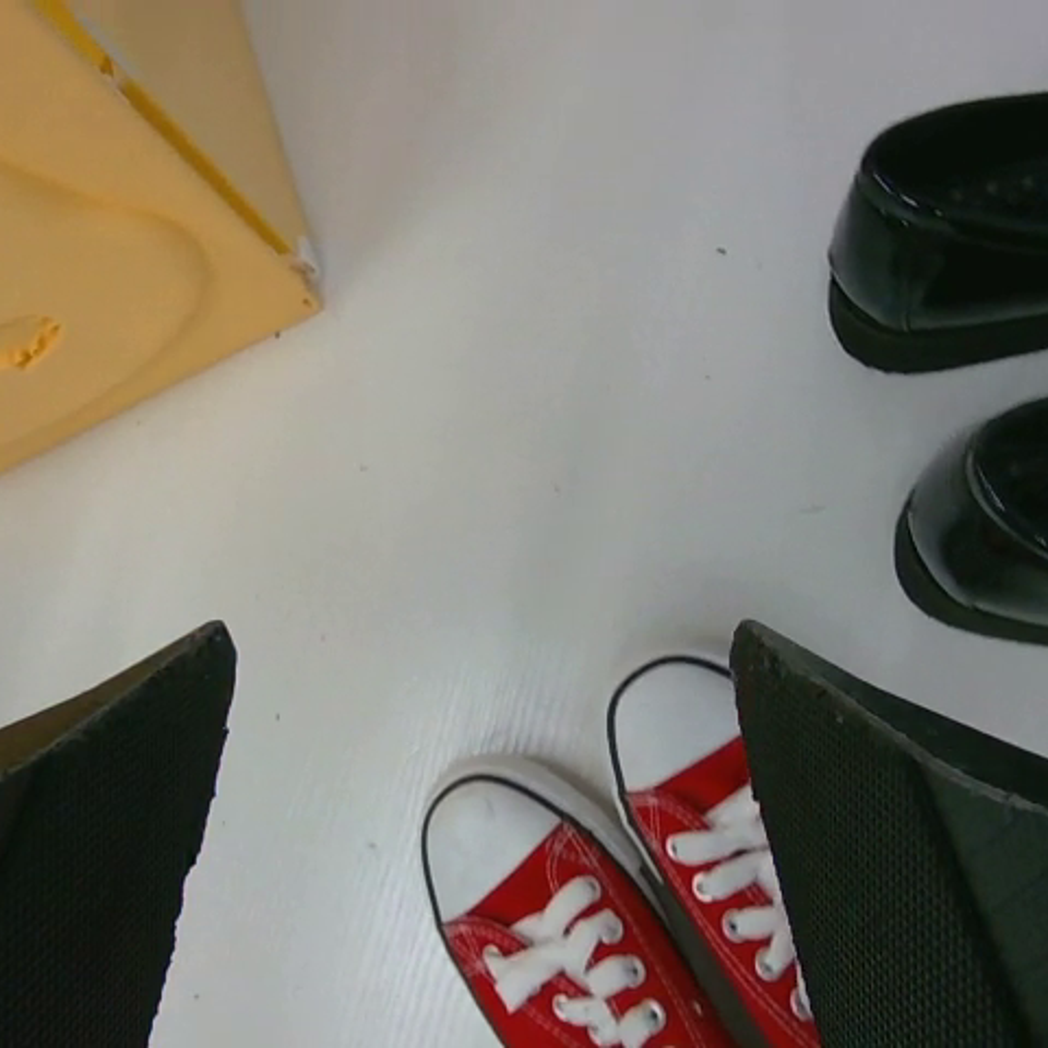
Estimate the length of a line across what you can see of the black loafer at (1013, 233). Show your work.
Actual size ≈ 10.4 cm
Endpoints: (1000, 98), (1026, 352)
Size in the image = sqrt((1026 - 1000)^2 + (352 - 98)^2) = 255 px
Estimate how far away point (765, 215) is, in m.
0.426
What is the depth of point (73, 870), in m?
0.092
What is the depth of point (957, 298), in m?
0.328
